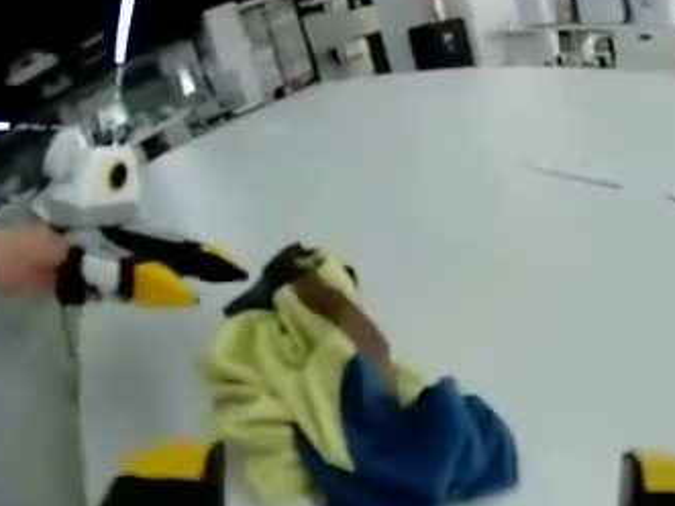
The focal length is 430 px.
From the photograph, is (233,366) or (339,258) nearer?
(233,366)

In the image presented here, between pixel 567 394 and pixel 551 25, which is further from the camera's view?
pixel 551 25

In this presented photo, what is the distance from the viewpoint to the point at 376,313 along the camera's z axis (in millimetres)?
351

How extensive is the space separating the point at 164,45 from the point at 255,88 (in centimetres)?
158.2

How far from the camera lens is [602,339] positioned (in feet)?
0.774

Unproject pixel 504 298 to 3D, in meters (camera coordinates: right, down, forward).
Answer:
(0.126, 0.035, 0.306)

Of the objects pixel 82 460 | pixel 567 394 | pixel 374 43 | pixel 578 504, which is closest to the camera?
pixel 578 504

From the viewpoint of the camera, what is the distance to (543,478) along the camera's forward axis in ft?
0.585

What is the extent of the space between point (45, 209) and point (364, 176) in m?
0.439

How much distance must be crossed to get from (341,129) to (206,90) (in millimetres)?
5633

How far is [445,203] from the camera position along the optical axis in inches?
18.59

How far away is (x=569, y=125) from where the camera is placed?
56.6 centimetres

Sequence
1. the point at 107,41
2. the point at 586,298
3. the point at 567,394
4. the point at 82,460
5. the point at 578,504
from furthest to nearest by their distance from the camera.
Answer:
the point at 107,41 > the point at 82,460 > the point at 586,298 > the point at 567,394 > the point at 578,504

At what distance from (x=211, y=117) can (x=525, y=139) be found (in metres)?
5.961

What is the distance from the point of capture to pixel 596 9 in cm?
177.8

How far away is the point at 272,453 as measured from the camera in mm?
227

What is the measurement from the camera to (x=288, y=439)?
0.226m

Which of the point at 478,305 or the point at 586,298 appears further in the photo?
the point at 478,305

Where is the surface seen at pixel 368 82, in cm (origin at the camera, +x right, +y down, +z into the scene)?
(9.7, -62.5, 149.3)

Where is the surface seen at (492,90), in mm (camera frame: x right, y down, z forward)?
(340, -370, 877)

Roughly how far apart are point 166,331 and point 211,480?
388mm

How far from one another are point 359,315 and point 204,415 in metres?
0.166

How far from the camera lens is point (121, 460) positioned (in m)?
0.297
